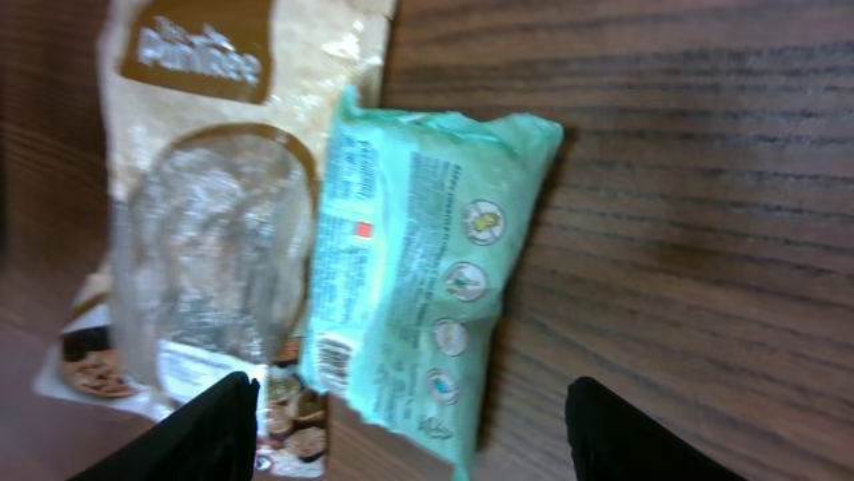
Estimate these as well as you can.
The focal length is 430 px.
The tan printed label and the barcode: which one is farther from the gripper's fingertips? The tan printed label.
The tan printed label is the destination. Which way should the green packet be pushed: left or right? Left.
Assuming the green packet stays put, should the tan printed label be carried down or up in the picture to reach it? Down.
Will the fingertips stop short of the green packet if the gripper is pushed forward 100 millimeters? No.
